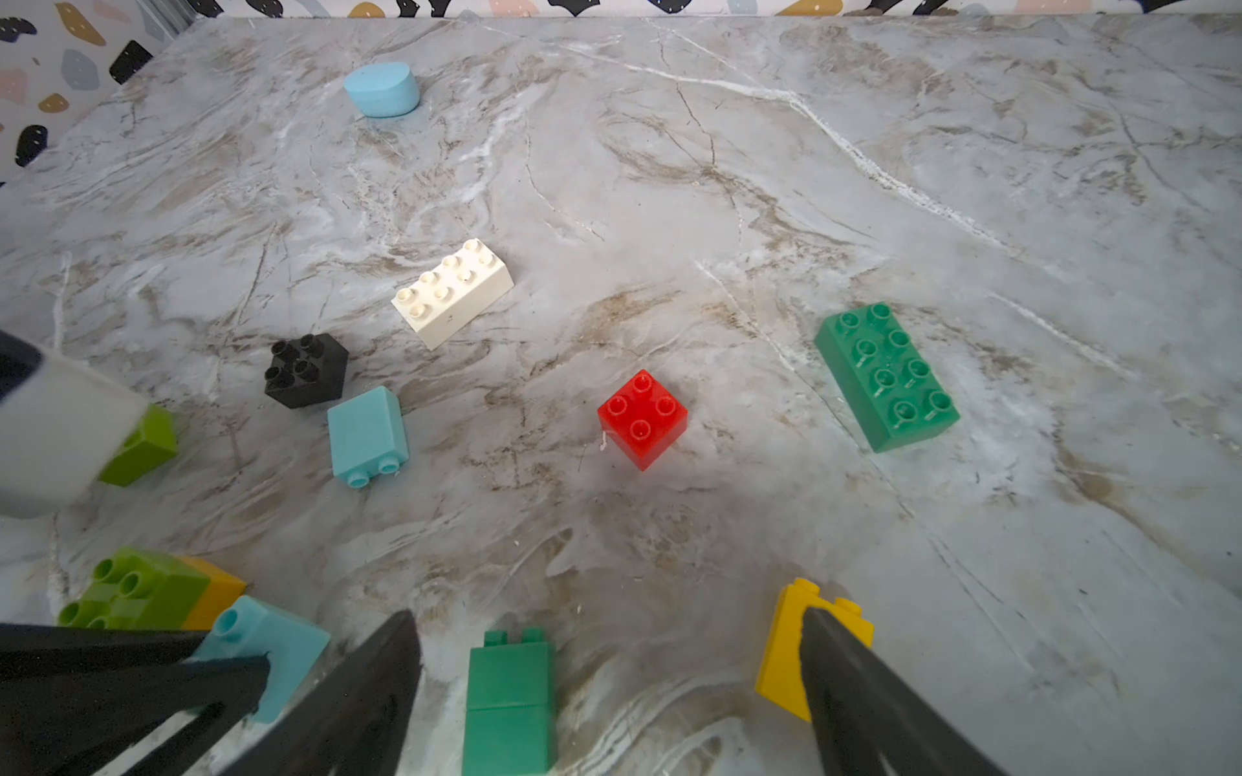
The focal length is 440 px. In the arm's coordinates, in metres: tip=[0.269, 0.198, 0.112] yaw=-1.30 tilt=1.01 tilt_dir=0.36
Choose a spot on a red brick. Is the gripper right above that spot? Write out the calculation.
Red brick: at (641, 416)
Going straight down, the gripper lands at: (645, 649)
Gap right in the picture ~ 0.002 m
Gap up in the picture ~ 0.090 m
Picture right, in the arm's axes = (cos(yaw), sin(yaw)) = (cos(-1.30), sin(-1.30)) = (0.267, -0.964)
Picture up, in the arm's axes = (-sin(yaw), cos(yaw)) = (0.964, 0.267)
Move = gap right * picture right + gap up * picture up = 0.002 * (0.267, -0.964) + 0.090 * (0.964, 0.267) = (0.087, 0.022) m
New position = tip + move = (0.269, 0.198) + (0.087, 0.022) = (0.356, 0.220) m
Length of the move = sqrt(0.087**2 + 0.022**2) = 0.090 m
Lined up (within 0.02 m)? 0.090 >= 0.02, so no
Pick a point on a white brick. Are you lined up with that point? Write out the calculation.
White brick: at (455, 292)
Going straight down, the gripper lands at: (645, 649)
Gap right in the picture ~ -0.106 m
Gap up in the picture ~ 0.168 m
Picture right, in the arm's axes = (cos(yaw), sin(yaw)) = (cos(-1.30), sin(-1.30)) = (0.267, -0.964)
Picture up, in the arm's axes = (-sin(yaw), cos(yaw)) = (0.964, 0.267)
Move = gap right * picture right + gap up * picture up = -0.106 * (0.267, -0.964) + 0.168 * (0.964, 0.267) = (0.134, 0.147) m
New position = tip + move = (0.269, 0.198) + (0.134, 0.147) = (0.403, 0.345) m
Length of the move = sqrt(0.134**2 + 0.147**2) = 0.199 m
Lined up (within 0.02 m)? 0.199 >= 0.02, so no
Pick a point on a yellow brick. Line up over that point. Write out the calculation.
Yellow brick: at (783, 644)
Going straight down, the gripper lands at: (645, 649)
Gap right in the picture ~ 0.052 m
Gap up in the picture ~ 0.002 m
Picture right, in the arm's axes = (cos(yaw), sin(yaw)) = (cos(-1.30), sin(-1.30)) = (0.267, -0.964)
Picture up, in the arm's axes = (-sin(yaw), cos(yaw)) = (0.964, 0.267)
Move = gap right * picture right + gap up * picture up = 0.052 * (0.267, -0.964) + 0.002 * (0.964, 0.267) = (0.016, -0.050) m
New position = tip + move = (0.269, 0.198) + (0.016, -0.050) = (0.285, 0.148) m
Length of the move = sqrt(0.016**2 + (-0.050)**2) = 0.052 m
Already lined up (within 0.02 m)? 0.052 >= 0.02, so no
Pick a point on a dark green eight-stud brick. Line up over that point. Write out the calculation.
Dark green eight-stud brick: at (887, 377)
Going straight down, the gripper lands at: (645, 649)
Gap right in the picture ~ 0.114 m
Gap up in the picture ~ 0.102 m
Picture right, in the arm's axes = (cos(yaw), sin(yaw)) = (cos(-1.30), sin(-1.30)) = (0.267, -0.964)
Picture up, in the arm's axes = (-sin(yaw), cos(yaw)) = (0.964, 0.267)
Move = gap right * picture right + gap up * picture up = 0.114 * (0.267, -0.964) + 0.102 * (0.964, 0.267) = (0.129, -0.083) m
New position = tip + move = (0.269, 0.198) + (0.129, -0.083) = (0.398, 0.115) m
Length of the move = sqrt(0.129**2 + (-0.083)**2) = 0.153 m
Already lined up (within 0.02 m)? 0.153 >= 0.02, so no
